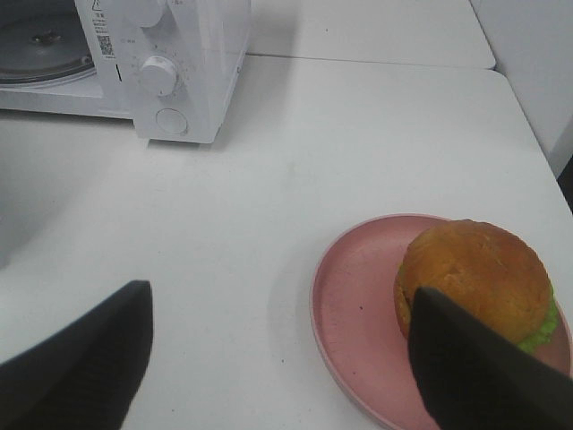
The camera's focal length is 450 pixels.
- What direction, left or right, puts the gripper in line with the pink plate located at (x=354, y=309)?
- Right.
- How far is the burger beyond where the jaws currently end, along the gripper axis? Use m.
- Approx. 0.156 metres.
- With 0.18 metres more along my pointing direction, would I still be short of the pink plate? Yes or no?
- Yes.
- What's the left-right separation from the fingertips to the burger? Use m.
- Right: 0.128 metres.
